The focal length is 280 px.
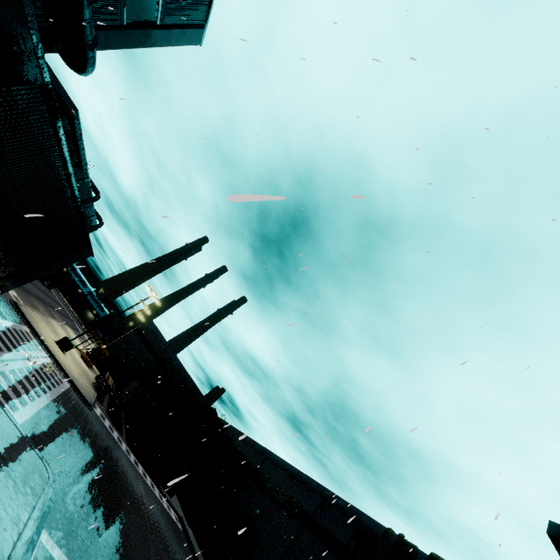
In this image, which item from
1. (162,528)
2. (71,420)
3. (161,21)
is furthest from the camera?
(162,528)

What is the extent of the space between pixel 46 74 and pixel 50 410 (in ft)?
58.1

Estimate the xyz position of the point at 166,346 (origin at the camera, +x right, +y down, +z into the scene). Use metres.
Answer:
(-20.73, 12.08, 51.22)

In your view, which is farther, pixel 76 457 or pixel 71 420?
pixel 71 420

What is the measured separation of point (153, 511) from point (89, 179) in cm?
5019

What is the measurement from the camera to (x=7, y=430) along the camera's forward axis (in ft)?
30.4

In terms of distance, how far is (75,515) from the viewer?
10469 mm

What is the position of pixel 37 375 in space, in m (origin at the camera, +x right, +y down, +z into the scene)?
(-14.57, 5.75, 16.80)

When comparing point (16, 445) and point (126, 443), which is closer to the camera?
point (16, 445)

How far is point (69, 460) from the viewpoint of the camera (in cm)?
1317

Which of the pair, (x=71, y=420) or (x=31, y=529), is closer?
(x=31, y=529)

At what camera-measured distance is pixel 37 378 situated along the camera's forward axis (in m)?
16.5

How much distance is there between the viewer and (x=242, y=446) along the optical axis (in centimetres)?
3922

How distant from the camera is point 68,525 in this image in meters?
9.63

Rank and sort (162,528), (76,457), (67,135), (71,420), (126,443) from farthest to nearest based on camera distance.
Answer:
1. (67,135)
2. (126,443)
3. (162,528)
4. (71,420)
5. (76,457)

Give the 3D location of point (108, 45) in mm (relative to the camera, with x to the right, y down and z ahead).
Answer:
(-7522, -10240, 12250)

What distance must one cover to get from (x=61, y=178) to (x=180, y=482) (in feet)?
118

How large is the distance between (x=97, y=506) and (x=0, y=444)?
6.90m

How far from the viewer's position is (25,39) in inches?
123

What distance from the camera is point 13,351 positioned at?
15766 millimetres

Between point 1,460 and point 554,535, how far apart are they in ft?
80.9

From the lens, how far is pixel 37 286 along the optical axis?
45.9 metres

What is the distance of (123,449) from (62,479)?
57.8 ft
